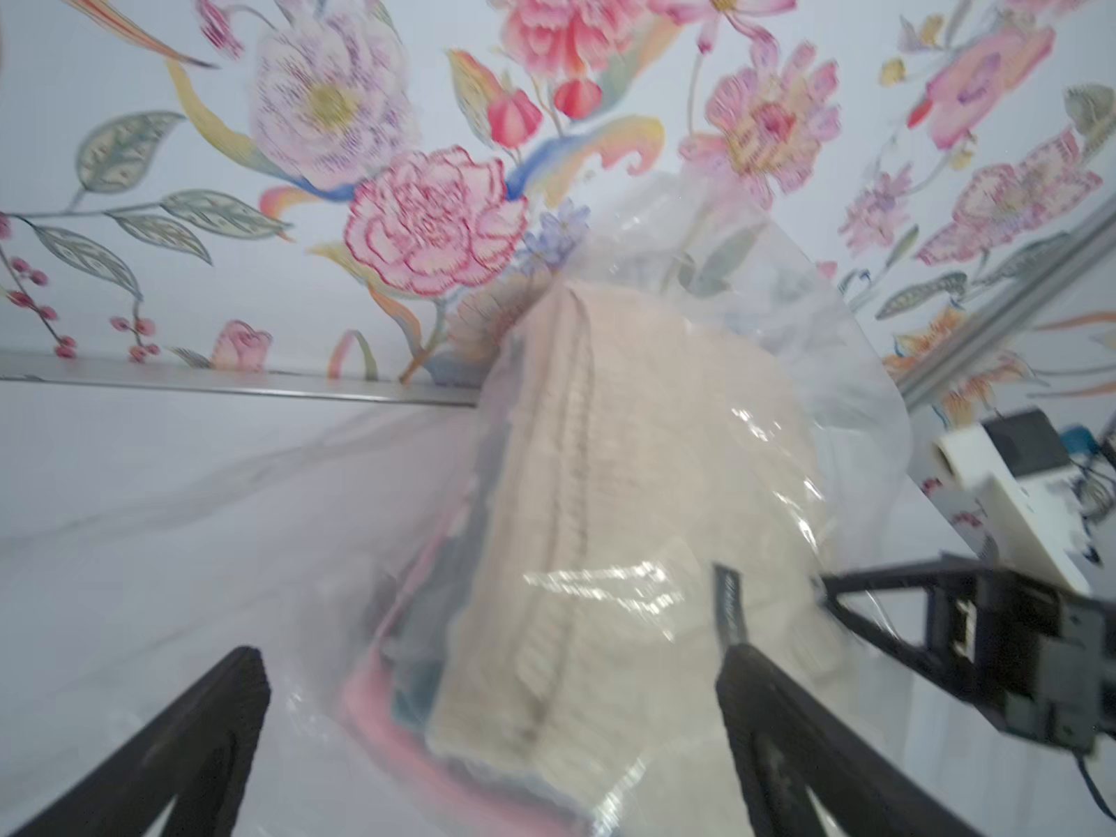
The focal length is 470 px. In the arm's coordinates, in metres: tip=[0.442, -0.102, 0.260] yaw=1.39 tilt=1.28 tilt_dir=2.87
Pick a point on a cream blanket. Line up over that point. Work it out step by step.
Cream blanket: at (630, 470)
Going straight down, the gripper lands at: (367, 828)
Offset right in the image ≈ 0.094 m
Offset up in the image ≈ 0.121 m
Image right, in the arm's axes = (cos(yaw), sin(yaw)) = (cos(1.39), sin(1.39)) = (0.180, 0.984)
Image up, in the arm's axes = (-sin(yaw), cos(yaw)) = (-0.984, 0.180)
Move = offset right × image right + offset up × image up = 0.094 × (0.180, 0.984) + 0.121 × (-0.984, 0.180) = (-0.102, 0.114) m
Goal = tip + move = (0.442, -0.102) + (-0.102, 0.114) = (0.340, 0.012) m
Length of the move = √((-0.102)² + 0.114²) = 0.153 m
Lined up before the move (within 0.02 m)? 0.153 ≥ 0.02, so no
